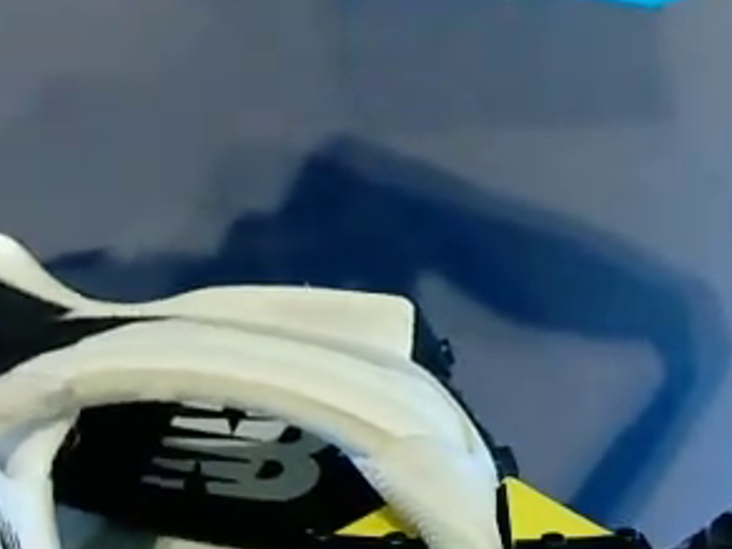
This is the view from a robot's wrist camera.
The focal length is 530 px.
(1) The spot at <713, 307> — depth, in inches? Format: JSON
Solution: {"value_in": 20.0}
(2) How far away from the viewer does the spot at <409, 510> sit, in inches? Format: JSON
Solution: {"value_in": 3.3}
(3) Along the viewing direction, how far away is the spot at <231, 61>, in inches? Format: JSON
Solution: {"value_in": 14.3}
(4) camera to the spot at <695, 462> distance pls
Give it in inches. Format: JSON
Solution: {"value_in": 20.0}
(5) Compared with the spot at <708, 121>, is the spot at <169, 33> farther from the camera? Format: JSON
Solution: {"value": false}
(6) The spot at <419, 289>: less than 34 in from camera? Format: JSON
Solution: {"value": true}
